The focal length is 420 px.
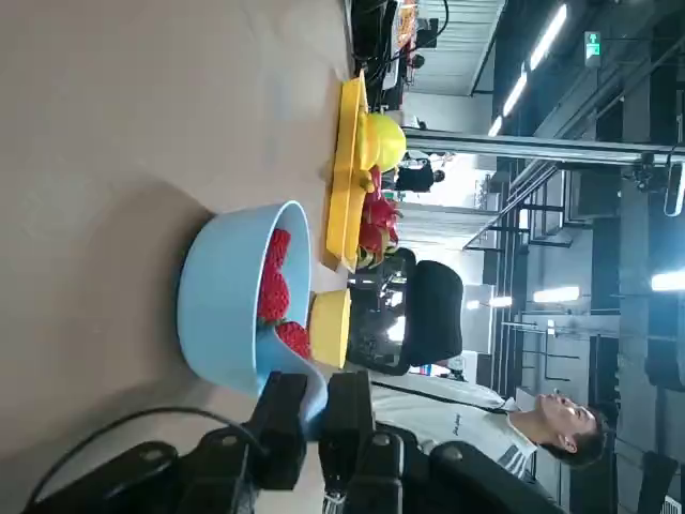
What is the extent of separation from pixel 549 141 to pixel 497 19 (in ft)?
19.01

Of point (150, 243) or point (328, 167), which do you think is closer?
point (150, 243)

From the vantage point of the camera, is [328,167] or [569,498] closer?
[328,167]

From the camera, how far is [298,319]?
29.8cm

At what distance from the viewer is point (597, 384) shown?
5.20m

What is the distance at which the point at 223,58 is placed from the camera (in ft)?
0.79

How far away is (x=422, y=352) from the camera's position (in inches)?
59.94

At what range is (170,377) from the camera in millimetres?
212

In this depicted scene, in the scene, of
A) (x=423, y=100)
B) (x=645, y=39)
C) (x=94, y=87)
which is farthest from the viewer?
(x=423, y=100)

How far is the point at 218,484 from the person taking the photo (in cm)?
8.4

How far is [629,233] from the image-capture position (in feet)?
13.77

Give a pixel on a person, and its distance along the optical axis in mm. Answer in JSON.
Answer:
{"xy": [502, 411], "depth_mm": 1353}

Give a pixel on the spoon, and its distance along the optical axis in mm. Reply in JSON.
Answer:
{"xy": [315, 390], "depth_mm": 135}

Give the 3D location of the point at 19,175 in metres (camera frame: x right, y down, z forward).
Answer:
(-0.093, -0.025, 0.118)

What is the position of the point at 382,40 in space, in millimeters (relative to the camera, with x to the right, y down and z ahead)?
(75, -450, 836)

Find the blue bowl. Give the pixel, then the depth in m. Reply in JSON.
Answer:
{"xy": [227, 306], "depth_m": 0.190}

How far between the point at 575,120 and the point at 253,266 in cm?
611.8

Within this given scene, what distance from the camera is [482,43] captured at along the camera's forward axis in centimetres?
586.8

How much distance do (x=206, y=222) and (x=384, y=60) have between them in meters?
0.77

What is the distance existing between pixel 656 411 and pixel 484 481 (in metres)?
4.64
